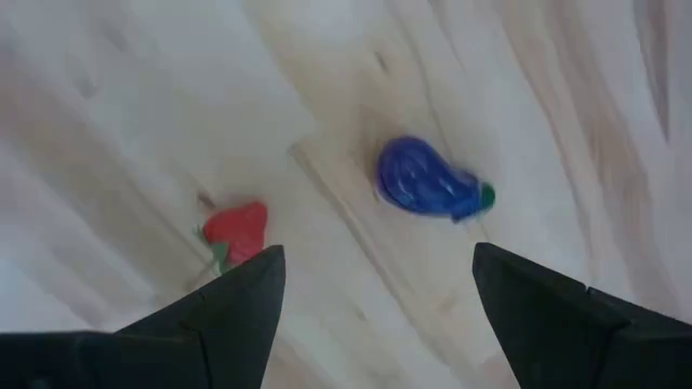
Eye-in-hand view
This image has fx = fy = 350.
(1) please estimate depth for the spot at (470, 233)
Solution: 0.220 meters
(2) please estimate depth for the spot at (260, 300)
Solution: 0.083 meters
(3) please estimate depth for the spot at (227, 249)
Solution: 0.169 meters
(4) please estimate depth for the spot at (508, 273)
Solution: 0.086 meters
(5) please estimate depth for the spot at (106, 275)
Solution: 0.193 meters
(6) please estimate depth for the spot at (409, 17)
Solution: 0.171 meters
